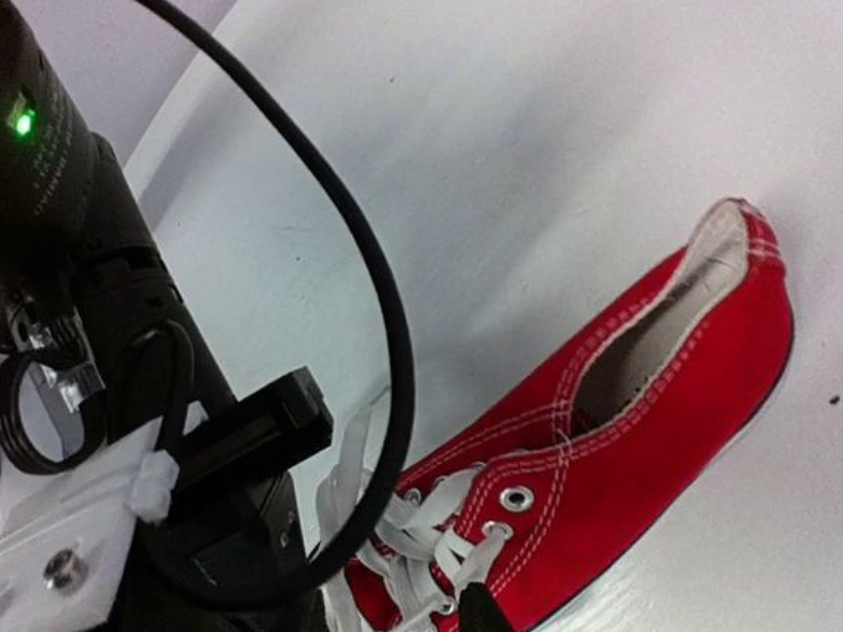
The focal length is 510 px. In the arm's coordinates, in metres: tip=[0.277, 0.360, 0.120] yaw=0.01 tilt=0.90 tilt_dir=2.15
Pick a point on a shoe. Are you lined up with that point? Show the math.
Shoe: pixel (546, 489)
Spot straight below the gripper: (404, 600)
Offset right in the image ~ 0.012 m
Offset up in the image ~ 0.021 m
Image right, in the arm's axes = (cos(yaw), sin(yaw)) = (cos(0.01), sin(0.01)) = (1.000, 0.010)
Image up, in the arm's axes = (-sin(yaw), cos(yaw)) = (-0.010, 1.000)
Move = offset right * image right + offset up * image up = 0.012 * (1.000, 0.010) + 0.021 * (-0.010, 1.000) = (0.012, 0.021) m
New position = tip + move = (0.277, 0.360) + (0.012, 0.021) = (0.289, 0.381) m
Distance to move = sqrt(0.012**2 + 0.021**2) = 0.024 m
Lined up (within 0.02 m)? 0.024 >= 0.02, so no
